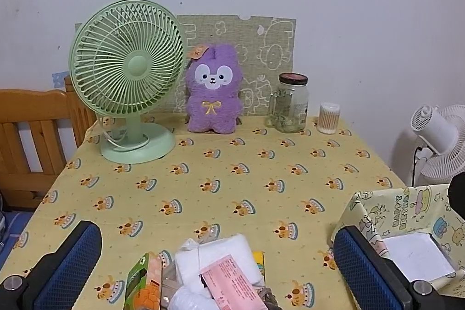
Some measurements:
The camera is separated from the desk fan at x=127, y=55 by 16.8 in.
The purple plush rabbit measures 4.7 in across.
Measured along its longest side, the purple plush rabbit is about 8.4 in.
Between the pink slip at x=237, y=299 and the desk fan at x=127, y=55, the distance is 15.0 in.
